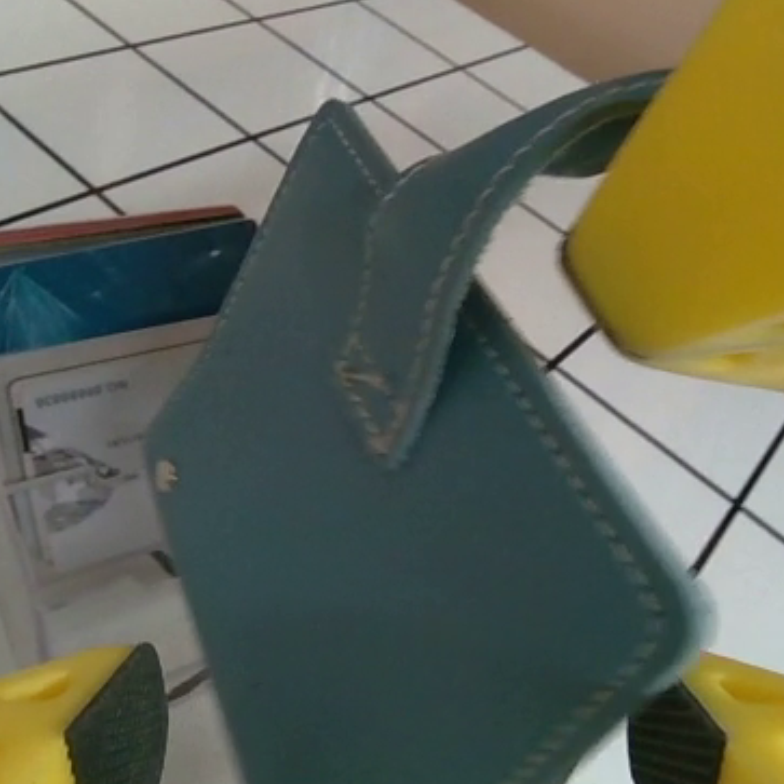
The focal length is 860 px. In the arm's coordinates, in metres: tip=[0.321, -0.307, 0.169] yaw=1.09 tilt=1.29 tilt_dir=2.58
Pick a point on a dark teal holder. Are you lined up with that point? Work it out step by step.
Dark teal holder: pixel (413, 566)
Going straight down, the gripper lands at: (391, 696)
Gap right in the image ≈ 0.001 m
Gap up in the image ≈ 0.012 m
Image right, in the arm's axes = (cos(yaw), sin(yaw)) = (cos(1.09), sin(1.09)) = (0.462, 0.887)
Image up, in the arm's axes = (-sin(yaw), cos(yaw)) = (-0.887, 0.462)
Move = gap right * image right + gap up * image up = 0.001 * (0.462, 0.887) + 0.012 * (-0.887, 0.462) = (-0.010, 0.006) m
New position = tip + move = (0.321, -0.307) + (-0.010, 0.006) = (0.311, -0.301) m
Distance to move = sqrt((-0.010)^2 + 0.006^2) = 0.012 m
Lined up (within 0.02 m)? 0.012 < 0.02, so yes
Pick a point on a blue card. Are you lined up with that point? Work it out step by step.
Blue card: pixel (119, 286)
Going straight down, the gripper lands at: (391, 696)
Gap right in the image ≈ -0.059 m
Gap up in the image ≈ 0.152 m
Image right, in the arm's axes = (cos(yaw), sin(yaw)) = (cos(1.09), sin(1.09)) = (0.462, 0.887)
Image up, in the arm's axes = (-sin(yaw), cos(yaw)) = (-0.887, 0.462)
Move = gap right * image right + gap up * image up = -0.059 * (0.462, 0.887) + 0.152 * (-0.887, 0.462) = (-0.162, 0.018) m
New position = tip + move = (0.321, -0.307) + (-0.162, 0.018) = (0.159, -0.289) m
Distance to move = sqrt((-0.162)^2 + 0.018^2) = 0.163 m
Lined up (within 0.02 m)? 0.163 >= 0.02, so no
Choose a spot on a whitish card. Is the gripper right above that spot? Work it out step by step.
Whitish card: pixel (87, 458)
Going straight down, the gripper lands at: (391, 696)
Gap right in the image ≈ -0.056 m
Gap up in the image ≈ 0.110 m
Image right, in the arm's axes = (cos(yaw), sin(yaw)) = (cos(1.09), sin(1.09)) = (0.462, 0.887)
Image up, in the arm's axes = (-sin(yaw), cos(yaw)) = (-0.887, 0.462)
Move = gap right * image right + gap up * image up = -0.056 * (0.462, 0.887) + 0.110 * (-0.887, 0.462) = (-0.123, 0.001) m
New position = tip + move = (0.321, -0.307) + (-0.123, 0.001) = (0.198, -0.306) m
Distance to move = sqrt((-0.123)^2 + 0.001^2) = 0.123 m
Lined up (within 0.02 m)? 0.123 >= 0.02, so no
